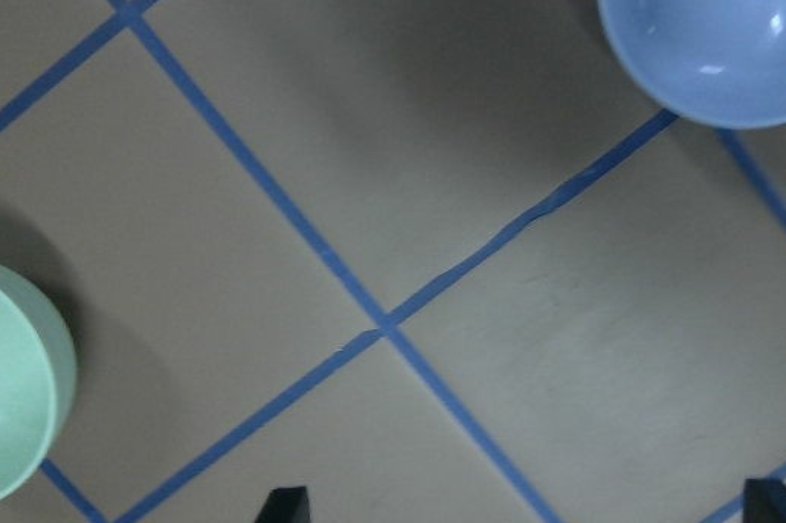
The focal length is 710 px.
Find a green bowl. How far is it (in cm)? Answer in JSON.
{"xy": [23, 342], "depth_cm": 44.5}
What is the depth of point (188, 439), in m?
0.465
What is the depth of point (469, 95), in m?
0.429
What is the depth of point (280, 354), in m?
0.456
